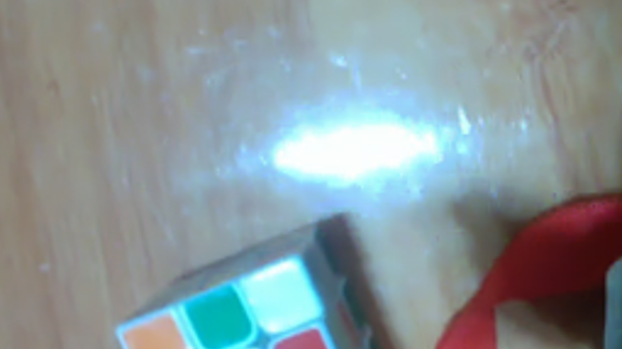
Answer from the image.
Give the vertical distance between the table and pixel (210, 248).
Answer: around 0.0 centimeters
